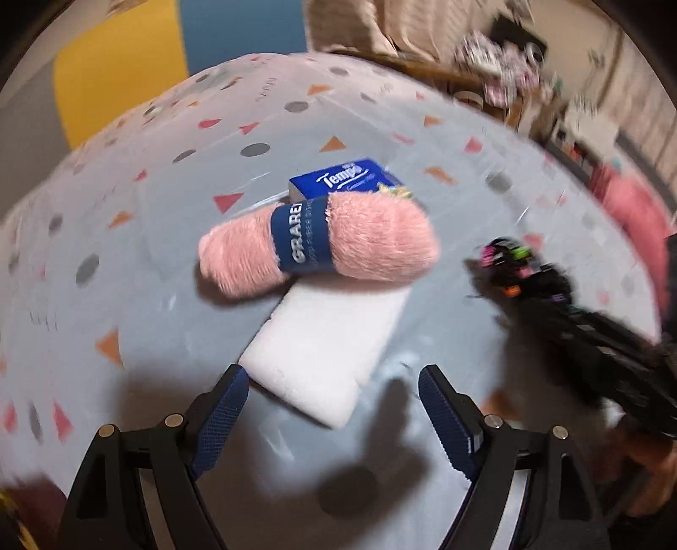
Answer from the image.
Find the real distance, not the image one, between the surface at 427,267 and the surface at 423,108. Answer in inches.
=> Roughly 13.5 inches.
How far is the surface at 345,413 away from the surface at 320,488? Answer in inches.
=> Roughly 1.6 inches.
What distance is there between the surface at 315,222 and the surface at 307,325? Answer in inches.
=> It's about 2.0 inches.
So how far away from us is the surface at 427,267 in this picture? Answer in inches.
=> About 4.8 inches.
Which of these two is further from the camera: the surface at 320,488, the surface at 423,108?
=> Farther: the surface at 423,108
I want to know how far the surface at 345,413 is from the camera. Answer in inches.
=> Around 4.5 inches.
